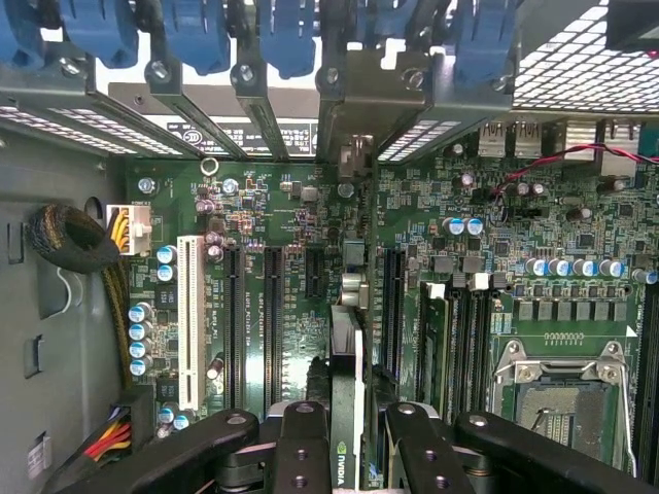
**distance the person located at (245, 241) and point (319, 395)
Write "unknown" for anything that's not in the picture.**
unknown

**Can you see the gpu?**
yes

